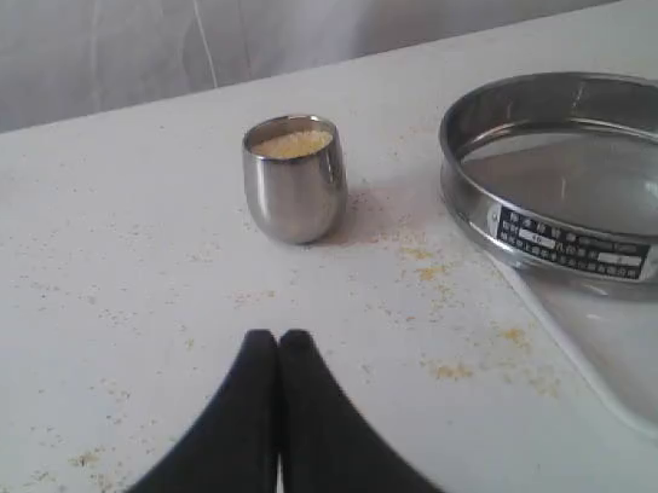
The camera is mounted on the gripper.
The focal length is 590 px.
The tray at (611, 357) lies at roughly 31.2 centimeters from the camera.
Along where the gripper points, the separation between its tips and the cup is 26.7 centimeters.
To line up with the grains, the gripper must shift right.
Seen from the wrist camera, the cup is offset from the fingertips by 1.6 centimeters right.
Distance from the fingertips to the sieve: 27.7 centimeters.
Lining my fingers up with the tray takes a sideways move of 17.6 centimeters right.
Looking through the camera, the grains are about 41.8 centimeters away.
